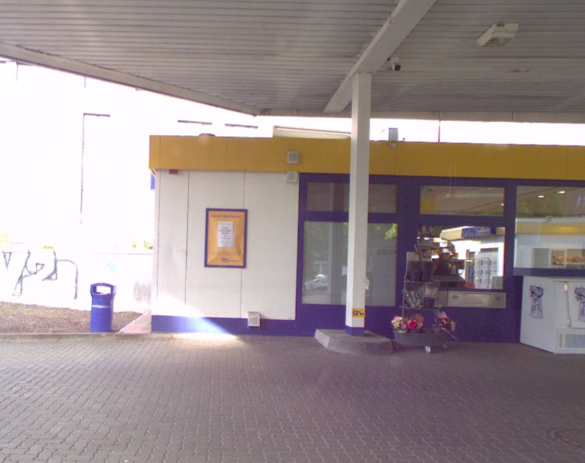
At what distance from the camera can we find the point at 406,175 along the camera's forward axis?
990cm

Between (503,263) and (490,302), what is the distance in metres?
0.72

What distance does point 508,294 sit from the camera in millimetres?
10080

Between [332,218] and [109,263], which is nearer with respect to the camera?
[332,218]

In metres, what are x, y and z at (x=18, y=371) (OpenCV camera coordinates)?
(-3.65, 1.82, 6.24)

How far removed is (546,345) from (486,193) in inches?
143

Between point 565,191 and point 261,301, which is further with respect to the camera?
point 565,191

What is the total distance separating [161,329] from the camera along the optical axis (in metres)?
9.03

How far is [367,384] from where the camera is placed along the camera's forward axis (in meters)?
6.34

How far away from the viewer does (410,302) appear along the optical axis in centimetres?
863

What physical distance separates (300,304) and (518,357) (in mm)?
3421

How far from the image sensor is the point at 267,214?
31.0 feet

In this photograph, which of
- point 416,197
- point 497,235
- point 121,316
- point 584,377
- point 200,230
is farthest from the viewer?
point 121,316

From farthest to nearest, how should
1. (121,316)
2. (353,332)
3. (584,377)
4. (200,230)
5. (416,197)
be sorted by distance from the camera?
(121,316), (416,197), (200,230), (353,332), (584,377)

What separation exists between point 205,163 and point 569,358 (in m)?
6.54

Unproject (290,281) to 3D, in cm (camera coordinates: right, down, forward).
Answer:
(-11, 89, 948)

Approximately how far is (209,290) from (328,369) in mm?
3046

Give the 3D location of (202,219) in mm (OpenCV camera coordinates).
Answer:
(-1673, -223, 9277)

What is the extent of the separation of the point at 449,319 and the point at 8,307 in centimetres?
1218

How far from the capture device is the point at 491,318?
10005 millimetres

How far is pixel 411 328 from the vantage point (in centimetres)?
852

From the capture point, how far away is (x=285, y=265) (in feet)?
31.0
